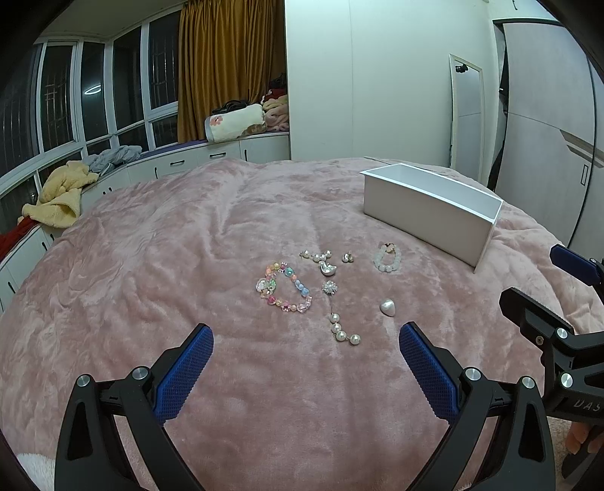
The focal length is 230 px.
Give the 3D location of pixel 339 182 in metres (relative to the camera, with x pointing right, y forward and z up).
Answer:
(0.103, 0.637, 0.223)

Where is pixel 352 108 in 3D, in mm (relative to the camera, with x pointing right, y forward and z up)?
(293, 1168, 918)

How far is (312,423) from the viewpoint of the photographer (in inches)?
6.55

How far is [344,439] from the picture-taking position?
155mm

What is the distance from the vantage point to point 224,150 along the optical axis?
1.525 m

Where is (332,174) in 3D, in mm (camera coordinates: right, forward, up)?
(87, 686, 268)

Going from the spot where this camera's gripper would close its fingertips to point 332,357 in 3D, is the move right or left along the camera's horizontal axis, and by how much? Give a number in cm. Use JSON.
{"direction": "right", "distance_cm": 2.9}

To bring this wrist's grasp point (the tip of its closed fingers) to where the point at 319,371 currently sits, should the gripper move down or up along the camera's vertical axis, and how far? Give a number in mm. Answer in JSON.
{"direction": "down", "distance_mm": 76}

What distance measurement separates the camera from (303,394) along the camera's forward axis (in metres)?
0.189

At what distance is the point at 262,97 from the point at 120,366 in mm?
2047

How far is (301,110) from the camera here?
1.146m

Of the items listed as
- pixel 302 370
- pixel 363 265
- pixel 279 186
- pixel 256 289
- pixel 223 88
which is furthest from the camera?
pixel 223 88

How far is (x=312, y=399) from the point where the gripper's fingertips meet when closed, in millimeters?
109

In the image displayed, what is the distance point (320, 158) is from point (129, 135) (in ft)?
7.356

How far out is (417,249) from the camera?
1.255 ft

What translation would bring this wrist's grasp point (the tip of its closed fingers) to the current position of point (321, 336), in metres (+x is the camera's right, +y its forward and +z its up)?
(0.019, 0.116, -0.050)

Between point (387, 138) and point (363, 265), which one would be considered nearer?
point (363, 265)

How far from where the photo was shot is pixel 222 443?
0.141 meters

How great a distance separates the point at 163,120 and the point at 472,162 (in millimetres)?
2942

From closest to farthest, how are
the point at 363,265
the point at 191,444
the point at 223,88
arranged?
1. the point at 191,444
2. the point at 363,265
3. the point at 223,88

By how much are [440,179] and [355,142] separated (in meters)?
1.031

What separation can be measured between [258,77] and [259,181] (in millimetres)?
1616

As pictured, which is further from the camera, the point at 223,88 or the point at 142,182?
the point at 223,88

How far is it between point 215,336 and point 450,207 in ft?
1.291

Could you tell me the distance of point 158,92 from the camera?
5.085 ft

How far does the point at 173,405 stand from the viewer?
0.198ft

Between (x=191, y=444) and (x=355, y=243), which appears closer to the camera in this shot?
(x=191, y=444)
